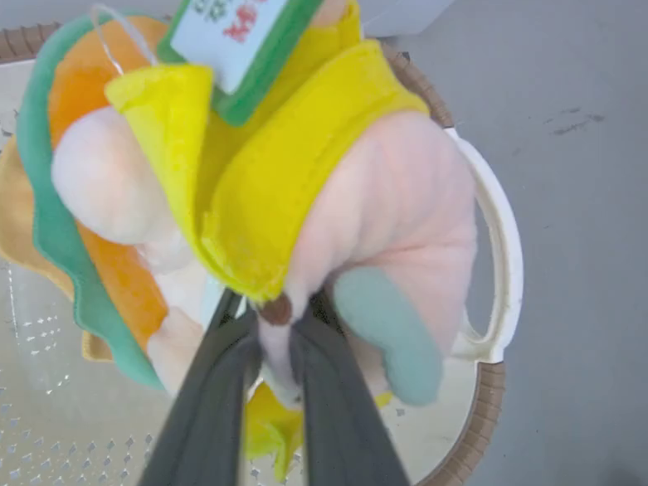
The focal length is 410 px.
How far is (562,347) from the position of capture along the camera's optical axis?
1.379 ft

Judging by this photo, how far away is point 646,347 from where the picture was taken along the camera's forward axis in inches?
17.77

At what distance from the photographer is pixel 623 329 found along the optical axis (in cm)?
44.5

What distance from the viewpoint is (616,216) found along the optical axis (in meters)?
0.461

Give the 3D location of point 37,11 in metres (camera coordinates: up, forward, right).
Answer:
(0.136, 0.216, -0.166)

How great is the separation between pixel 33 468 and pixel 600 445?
494 mm

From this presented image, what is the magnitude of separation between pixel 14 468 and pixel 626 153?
24.64 inches

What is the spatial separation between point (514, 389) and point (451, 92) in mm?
293

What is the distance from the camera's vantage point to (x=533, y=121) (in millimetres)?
440

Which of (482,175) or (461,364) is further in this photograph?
(461,364)

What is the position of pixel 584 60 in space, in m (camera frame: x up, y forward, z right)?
(0.206, 0.472, 0.292)

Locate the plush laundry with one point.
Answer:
(256,193)

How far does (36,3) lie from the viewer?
0.209 meters

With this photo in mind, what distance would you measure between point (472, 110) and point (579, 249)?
0.598 feet

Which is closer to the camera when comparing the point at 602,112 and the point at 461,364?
the point at 461,364

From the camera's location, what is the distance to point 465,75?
1.376 ft

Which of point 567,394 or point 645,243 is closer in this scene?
point 567,394

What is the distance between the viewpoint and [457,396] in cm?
20.9
